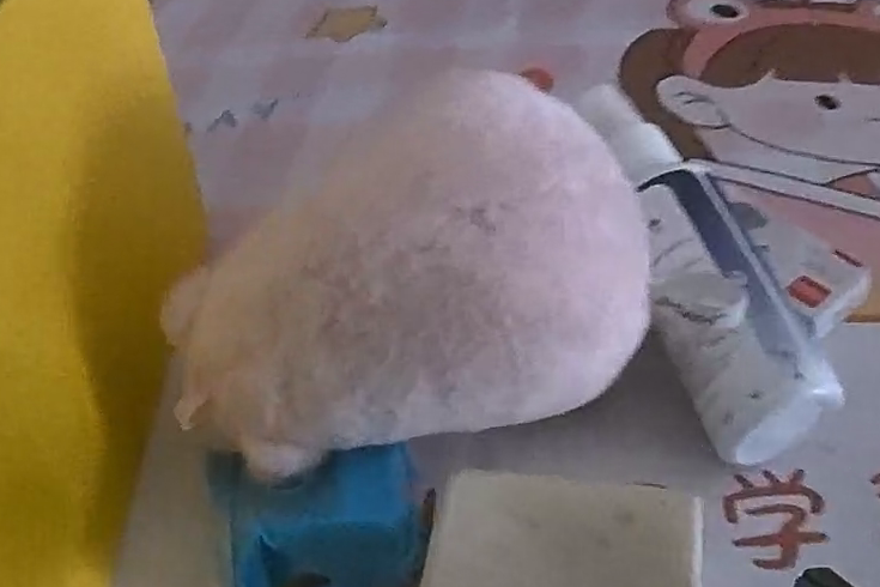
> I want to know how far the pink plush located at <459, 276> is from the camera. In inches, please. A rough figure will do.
6 in.
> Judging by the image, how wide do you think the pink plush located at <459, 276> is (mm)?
61 mm.
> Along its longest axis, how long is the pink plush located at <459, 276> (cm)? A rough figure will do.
10 cm.
